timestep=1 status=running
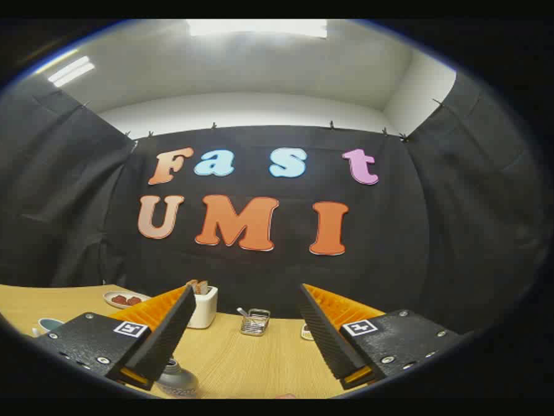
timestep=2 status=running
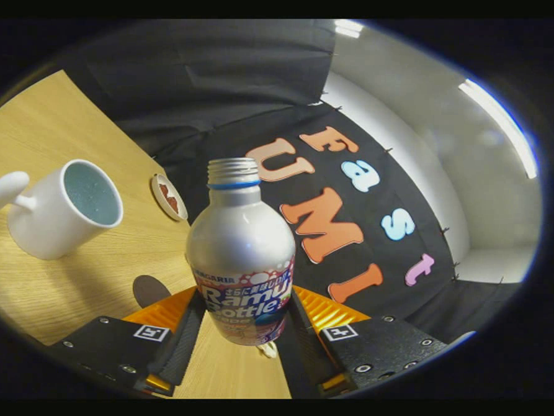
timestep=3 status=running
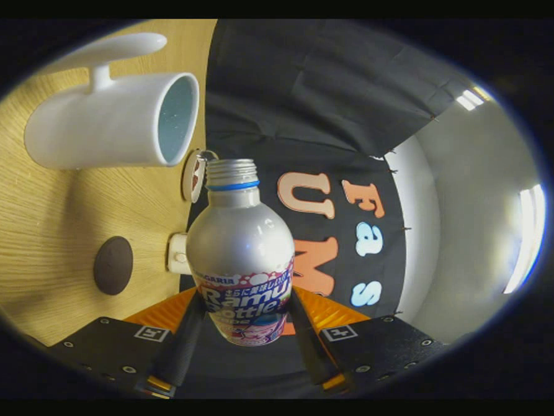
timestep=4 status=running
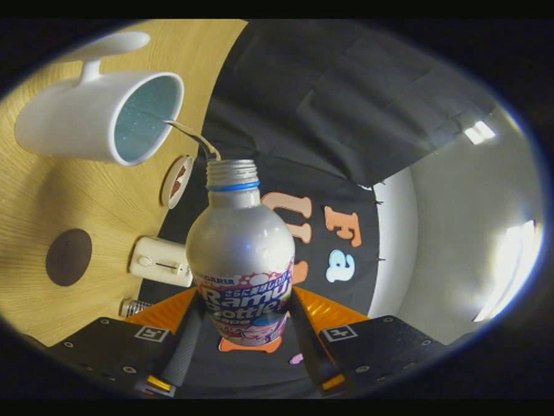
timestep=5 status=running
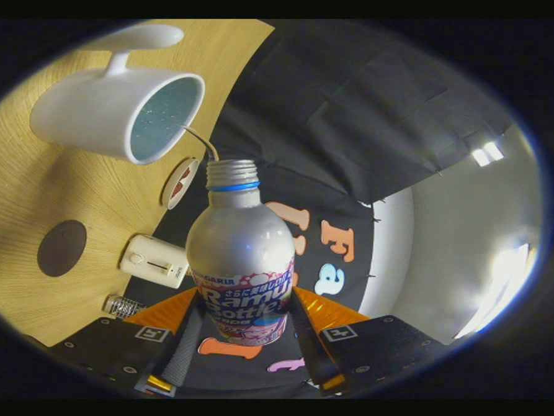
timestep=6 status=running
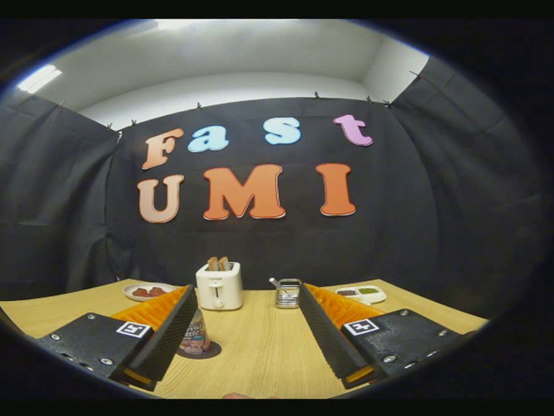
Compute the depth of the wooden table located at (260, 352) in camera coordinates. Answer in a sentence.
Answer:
The depth is 32.8 centimetres.
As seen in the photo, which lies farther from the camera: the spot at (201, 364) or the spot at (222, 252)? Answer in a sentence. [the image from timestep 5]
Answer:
The spot at (201, 364) is the farther one.
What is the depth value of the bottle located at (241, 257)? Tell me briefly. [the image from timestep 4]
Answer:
About 9.3 centimetres from the camera.
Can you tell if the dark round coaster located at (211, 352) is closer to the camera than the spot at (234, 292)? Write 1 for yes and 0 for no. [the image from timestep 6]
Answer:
1
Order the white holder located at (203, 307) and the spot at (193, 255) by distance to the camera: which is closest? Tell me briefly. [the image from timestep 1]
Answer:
The white holder located at (203, 307), I think.
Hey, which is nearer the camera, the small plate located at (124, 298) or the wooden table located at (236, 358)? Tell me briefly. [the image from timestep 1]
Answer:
the wooden table
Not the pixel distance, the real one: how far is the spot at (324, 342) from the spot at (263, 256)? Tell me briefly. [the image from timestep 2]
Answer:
Roughly 5.7 centimetres.
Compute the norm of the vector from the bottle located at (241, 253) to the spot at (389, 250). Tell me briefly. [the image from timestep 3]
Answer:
Roughly 114.7 centimetres.
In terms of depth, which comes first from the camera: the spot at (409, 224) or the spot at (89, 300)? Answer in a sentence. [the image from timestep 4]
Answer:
The spot at (89, 300) is in front.
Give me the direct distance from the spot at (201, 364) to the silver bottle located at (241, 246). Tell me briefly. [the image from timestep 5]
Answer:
Somewhere around 98.3 centimetres.
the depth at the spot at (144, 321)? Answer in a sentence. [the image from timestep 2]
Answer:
The spot at (144, 321) sits about 7.3 centimetres away.
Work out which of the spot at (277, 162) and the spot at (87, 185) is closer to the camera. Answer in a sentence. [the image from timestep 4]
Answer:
The spot at (87, 185) is the nearer one.
